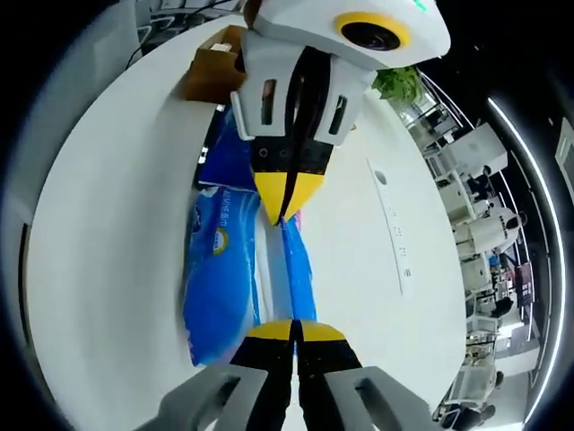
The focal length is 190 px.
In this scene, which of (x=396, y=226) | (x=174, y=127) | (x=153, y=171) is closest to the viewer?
(x=153, y=171)

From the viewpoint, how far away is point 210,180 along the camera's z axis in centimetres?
15.9

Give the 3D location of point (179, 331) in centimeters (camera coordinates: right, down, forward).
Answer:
(-10.0, 8.6, 12.3)

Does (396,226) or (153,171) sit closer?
(153,171)

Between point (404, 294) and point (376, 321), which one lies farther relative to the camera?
point (404, 294)

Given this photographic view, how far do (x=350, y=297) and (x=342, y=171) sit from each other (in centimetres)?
20.5

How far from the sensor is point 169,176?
16.1cm

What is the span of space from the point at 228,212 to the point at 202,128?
0.160 meters

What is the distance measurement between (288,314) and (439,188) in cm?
331.6

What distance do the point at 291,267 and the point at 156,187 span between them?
0.157 meters

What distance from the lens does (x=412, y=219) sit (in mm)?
404

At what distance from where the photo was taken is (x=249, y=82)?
72 mm

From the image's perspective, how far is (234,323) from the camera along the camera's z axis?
0.101 meters

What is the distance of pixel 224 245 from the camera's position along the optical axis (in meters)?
0.117

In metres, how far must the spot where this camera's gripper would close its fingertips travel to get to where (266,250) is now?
0.055

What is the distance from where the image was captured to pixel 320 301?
0.203 m

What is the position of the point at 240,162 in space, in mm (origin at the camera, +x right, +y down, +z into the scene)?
(-49, -60, 154)

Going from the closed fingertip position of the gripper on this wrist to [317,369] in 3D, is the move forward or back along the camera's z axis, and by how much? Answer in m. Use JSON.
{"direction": "back", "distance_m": 0.070}

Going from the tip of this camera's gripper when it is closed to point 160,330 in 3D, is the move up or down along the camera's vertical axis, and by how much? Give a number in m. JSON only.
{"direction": "down", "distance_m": 0.029}

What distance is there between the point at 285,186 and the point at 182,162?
14.2 centimetres

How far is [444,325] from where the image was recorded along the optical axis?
36.4 centimetres

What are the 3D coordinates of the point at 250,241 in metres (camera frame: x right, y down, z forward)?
(-0.031, 0.006, 0.125)

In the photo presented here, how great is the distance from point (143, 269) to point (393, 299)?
1.107ft

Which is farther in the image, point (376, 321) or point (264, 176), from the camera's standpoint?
point (376, 321)

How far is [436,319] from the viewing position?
342mm

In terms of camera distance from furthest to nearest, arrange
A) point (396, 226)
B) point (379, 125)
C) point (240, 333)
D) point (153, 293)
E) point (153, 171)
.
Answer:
point (379, 125) > point (396, 226) > point (153, 171) > point (153, 293) > point (240, 333)

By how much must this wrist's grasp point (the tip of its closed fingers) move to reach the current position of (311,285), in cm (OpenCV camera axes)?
(0.0, -1.2, 1.8)
